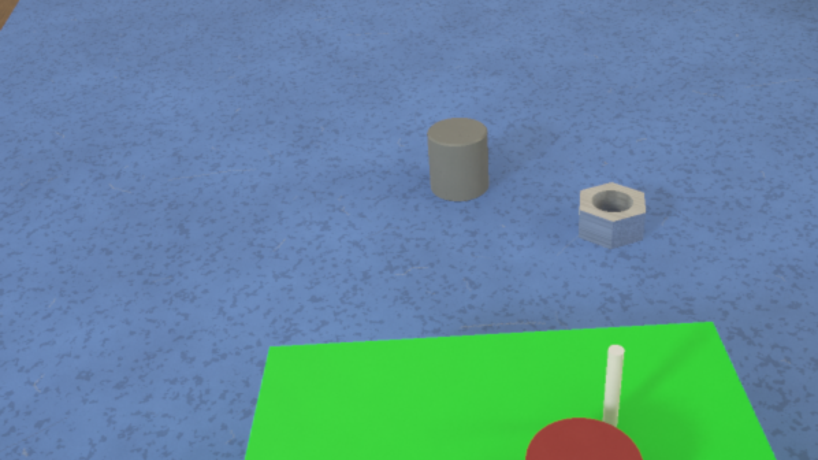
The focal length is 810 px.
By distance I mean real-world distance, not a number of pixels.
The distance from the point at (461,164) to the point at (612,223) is 8.8 centimeters.
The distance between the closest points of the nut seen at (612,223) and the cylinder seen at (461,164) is 5.6 centimeters.
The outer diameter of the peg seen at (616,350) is 0.4 centimeters.
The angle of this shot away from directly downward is 56 deg.
